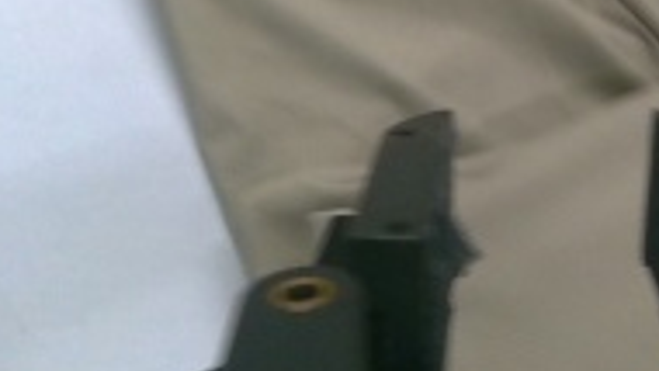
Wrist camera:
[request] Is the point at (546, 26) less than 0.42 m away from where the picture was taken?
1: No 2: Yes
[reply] 2
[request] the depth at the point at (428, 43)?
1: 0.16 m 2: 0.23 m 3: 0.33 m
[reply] 2
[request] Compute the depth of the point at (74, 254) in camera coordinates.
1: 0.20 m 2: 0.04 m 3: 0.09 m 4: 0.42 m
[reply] 1
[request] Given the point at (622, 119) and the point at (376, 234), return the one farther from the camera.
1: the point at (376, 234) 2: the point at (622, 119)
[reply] 2
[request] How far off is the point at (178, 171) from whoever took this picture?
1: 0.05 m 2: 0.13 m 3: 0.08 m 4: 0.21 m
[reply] 4
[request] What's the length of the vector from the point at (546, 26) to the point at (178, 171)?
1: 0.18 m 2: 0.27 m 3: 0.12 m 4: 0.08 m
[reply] 3
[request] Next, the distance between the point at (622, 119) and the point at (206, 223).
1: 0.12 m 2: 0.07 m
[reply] 1
